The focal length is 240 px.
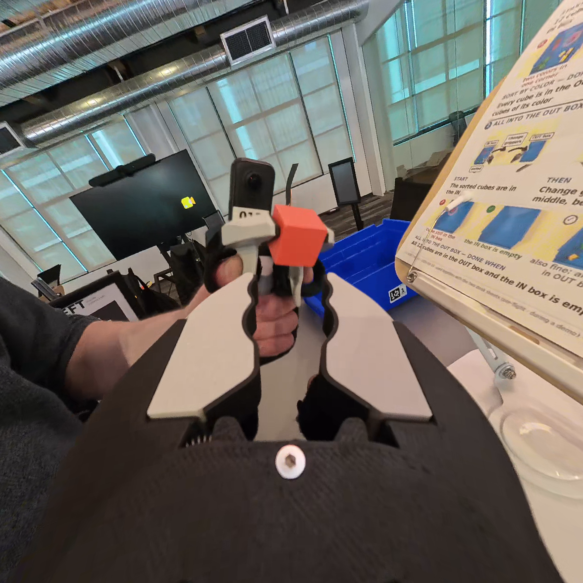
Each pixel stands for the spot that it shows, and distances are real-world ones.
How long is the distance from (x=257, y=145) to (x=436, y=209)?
5.225 m

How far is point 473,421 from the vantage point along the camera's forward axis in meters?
0.061

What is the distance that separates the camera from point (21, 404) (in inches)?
8.17

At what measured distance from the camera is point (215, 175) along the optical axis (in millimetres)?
4721

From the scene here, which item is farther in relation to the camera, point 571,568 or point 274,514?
point 571,568

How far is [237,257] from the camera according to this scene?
0.589ft

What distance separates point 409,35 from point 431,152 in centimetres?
185.1

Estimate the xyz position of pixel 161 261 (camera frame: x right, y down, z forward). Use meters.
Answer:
(-2.290, -0.525, 4.296)

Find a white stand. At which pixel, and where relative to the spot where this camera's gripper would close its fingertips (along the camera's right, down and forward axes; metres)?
(487, 353), offset (0.221, 0.078, 0.130)

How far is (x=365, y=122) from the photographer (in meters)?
4.521

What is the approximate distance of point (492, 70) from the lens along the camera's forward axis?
14.250 ft

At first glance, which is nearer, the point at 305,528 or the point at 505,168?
the point at 305,528

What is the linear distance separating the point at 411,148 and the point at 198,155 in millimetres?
4017

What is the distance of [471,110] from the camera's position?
15.059 feet

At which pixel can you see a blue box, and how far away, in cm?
[372,261], 65.0 cm

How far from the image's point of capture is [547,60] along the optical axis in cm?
20.4

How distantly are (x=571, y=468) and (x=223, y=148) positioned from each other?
17.746 ft

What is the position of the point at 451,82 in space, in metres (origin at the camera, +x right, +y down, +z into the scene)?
(2.873, -3.764, 4.404)

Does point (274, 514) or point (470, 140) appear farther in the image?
point (470, 140)
